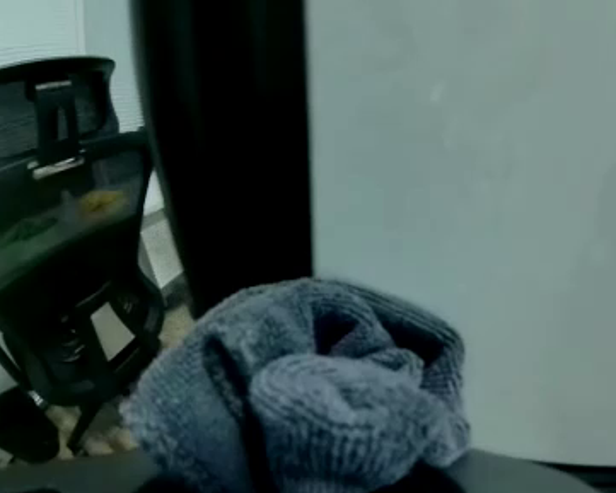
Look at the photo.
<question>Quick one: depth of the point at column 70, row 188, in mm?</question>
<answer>359 mm</answer>
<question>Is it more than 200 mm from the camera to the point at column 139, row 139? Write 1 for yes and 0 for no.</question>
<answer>1</answer>
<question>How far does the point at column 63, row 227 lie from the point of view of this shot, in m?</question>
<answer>0.396 m</answer>
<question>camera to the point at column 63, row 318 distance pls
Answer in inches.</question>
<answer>18.2 in</answer>
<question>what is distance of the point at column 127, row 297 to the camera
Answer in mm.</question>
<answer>631 mm</answer>
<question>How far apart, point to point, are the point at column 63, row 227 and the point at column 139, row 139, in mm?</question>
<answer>231 mm</answer>
